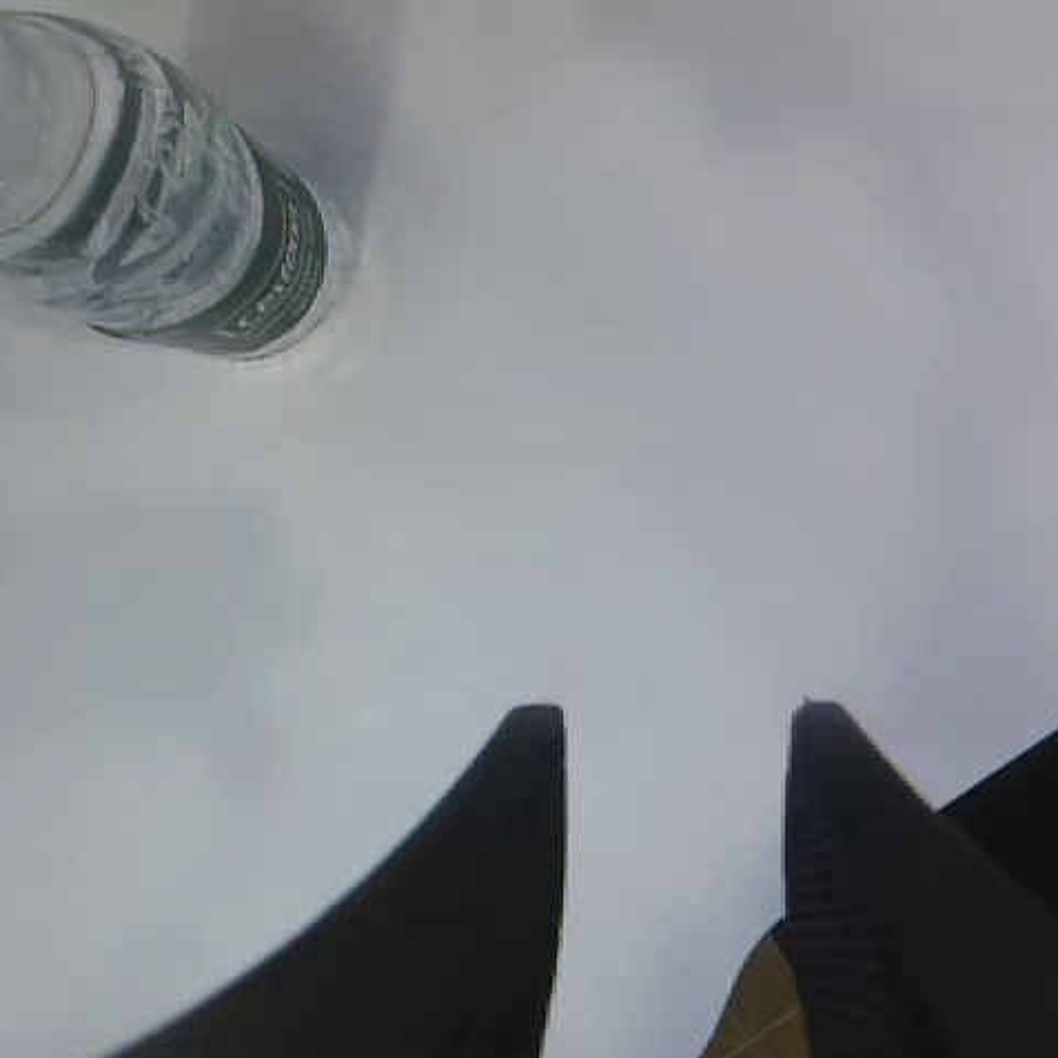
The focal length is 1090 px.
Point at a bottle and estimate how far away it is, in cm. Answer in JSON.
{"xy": [105, 189], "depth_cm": 21.3}
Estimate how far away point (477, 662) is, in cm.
34.9
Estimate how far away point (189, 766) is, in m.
0.348
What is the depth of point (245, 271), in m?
0.265
